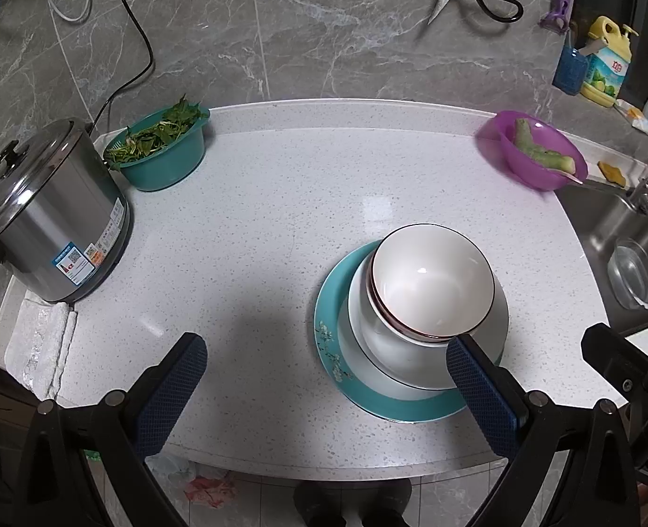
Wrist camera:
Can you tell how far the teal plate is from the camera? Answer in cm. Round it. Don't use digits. twenty-six centimetres
